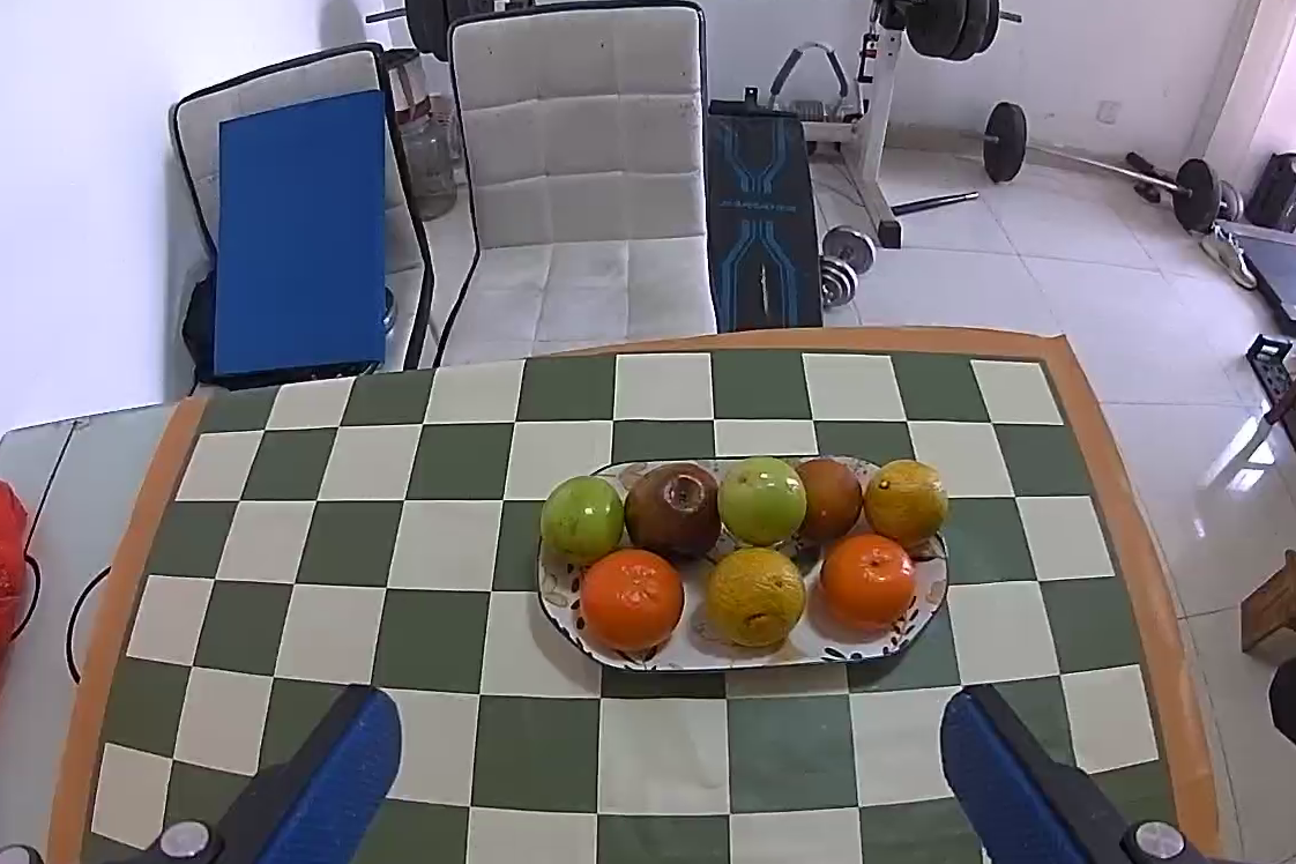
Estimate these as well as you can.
Relative to the camera, the green apple at pixel <761, 493> sits at a depth of 16.4 inches.
The green apple at pixel <761, 493> is approximately 2.1 inches in width.
